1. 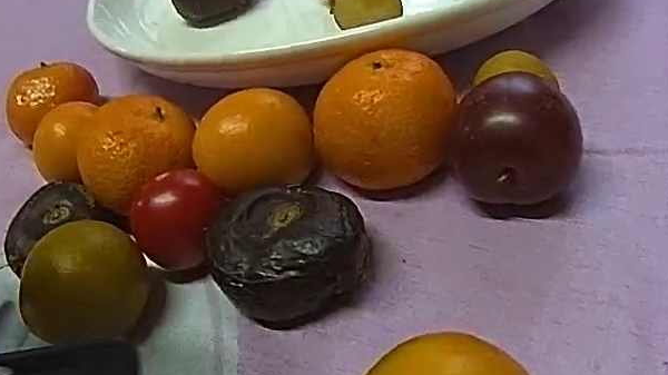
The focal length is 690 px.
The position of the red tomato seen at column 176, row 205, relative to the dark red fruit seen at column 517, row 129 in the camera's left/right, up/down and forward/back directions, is 98 millimeters left, 20 millimeters down and 7 millimeters forward.
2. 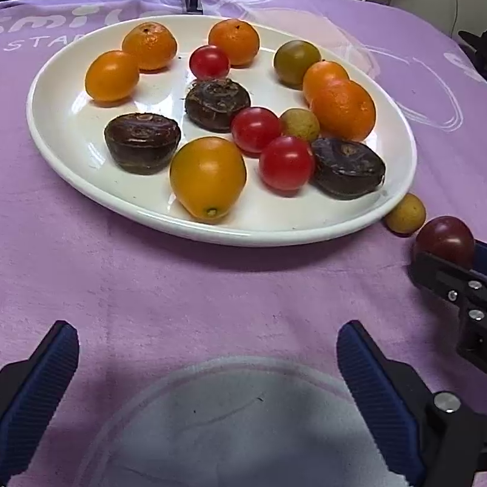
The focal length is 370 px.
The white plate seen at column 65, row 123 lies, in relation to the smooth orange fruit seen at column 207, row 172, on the left side of it in the image.
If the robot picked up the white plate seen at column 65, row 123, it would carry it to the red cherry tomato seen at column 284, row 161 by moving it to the right in the frame.
